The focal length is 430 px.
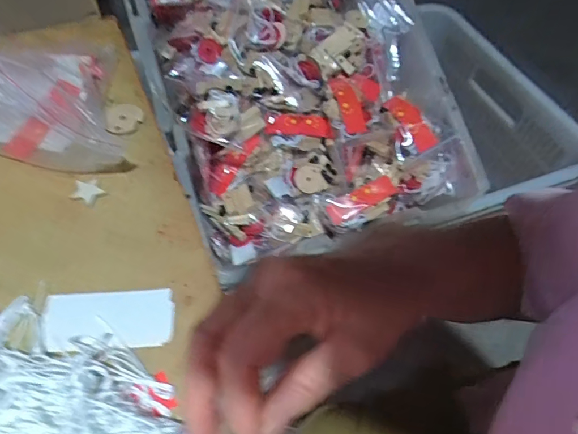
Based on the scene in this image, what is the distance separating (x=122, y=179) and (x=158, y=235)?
68 millimetres

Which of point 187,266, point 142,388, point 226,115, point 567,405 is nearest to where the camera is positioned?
point 567,405

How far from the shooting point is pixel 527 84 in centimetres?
57.3

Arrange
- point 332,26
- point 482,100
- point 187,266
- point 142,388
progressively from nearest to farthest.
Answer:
point 142,388
point 187,266
point 332,26
point 482,100

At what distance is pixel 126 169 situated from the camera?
389 mm

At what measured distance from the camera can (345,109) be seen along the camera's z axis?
510 millimetres

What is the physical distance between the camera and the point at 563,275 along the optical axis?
292 millimetres

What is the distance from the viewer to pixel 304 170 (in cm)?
52.0

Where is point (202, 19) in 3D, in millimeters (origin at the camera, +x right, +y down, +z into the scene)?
(-102, -232, 503)

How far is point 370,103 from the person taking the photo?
536mm

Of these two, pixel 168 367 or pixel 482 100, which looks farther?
pixel 482 100

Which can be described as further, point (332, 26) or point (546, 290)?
point (332, 26)

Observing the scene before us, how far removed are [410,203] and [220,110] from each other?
0.259m

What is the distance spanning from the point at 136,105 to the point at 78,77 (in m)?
0.057

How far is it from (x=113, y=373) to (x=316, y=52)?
0.406 meters

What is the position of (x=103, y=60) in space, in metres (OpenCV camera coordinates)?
(-0.197, -0.166, 0.455)

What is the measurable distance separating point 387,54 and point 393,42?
18mm

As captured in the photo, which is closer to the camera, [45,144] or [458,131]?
[45,144]

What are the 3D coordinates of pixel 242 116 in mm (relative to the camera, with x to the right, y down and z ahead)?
(-55, -118, 503)

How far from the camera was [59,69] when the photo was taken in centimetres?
41.5

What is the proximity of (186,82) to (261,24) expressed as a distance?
0.112 m

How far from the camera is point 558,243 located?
0.980 feet

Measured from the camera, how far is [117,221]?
1.194 ft
